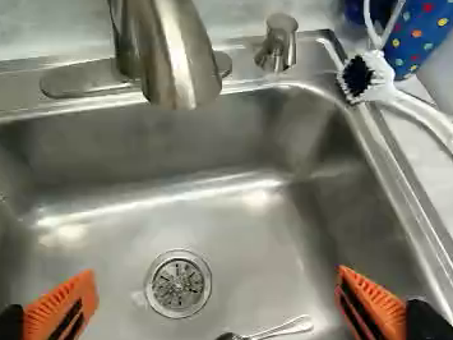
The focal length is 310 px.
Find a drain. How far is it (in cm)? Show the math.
Position in the image: (178, 283)
Edges: (163, 316), (194, 254)
Apparent span = sqrt((194 - 163)**2 + (316 - 254)**2) = 69 px
Actual span ~ 11.2 cm
Depth = focal length * actual span / apparent span = 310 * 11.2 / 69 = 50.3 cm
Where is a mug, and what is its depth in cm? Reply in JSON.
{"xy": [438, 7], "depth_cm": 34.0}
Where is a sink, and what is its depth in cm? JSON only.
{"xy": [278, 231], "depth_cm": 55.8}
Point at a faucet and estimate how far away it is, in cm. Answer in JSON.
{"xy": [162, 24], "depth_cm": 17.8}
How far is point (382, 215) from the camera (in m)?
0.378
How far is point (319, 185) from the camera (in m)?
0.509
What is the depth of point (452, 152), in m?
0.390
